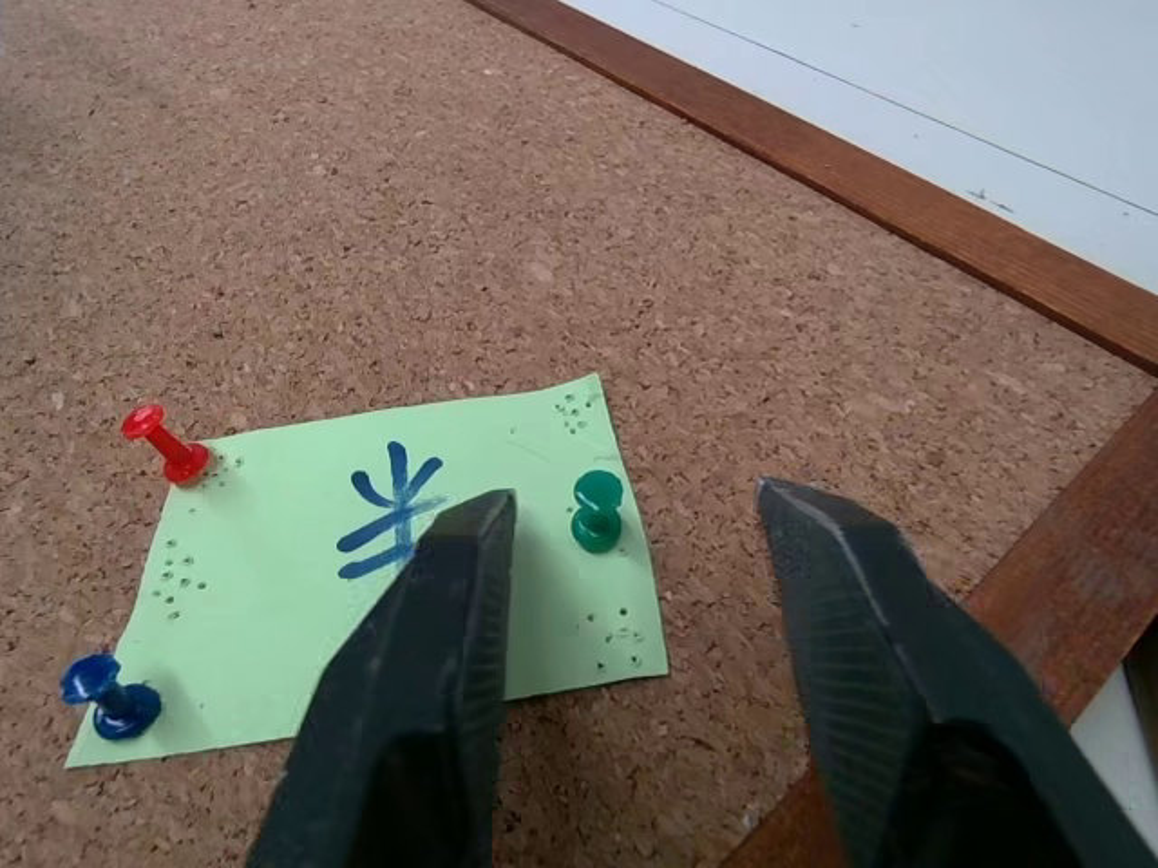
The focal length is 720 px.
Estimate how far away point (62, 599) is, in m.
0.106
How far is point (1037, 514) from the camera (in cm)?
10.7
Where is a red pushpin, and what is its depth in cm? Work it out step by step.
Location: (169, 443)
Edge pixels: (133, 410), (200, 476)
Span in the image = √((200 - 133)² + (476 - 410)²) = 94 px
Actual span ≈ 1.4 cm
Distance = focal length · actual span / span in the image = 720 · 1.4 / 94 = 10.7 cm
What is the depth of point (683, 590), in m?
0.103
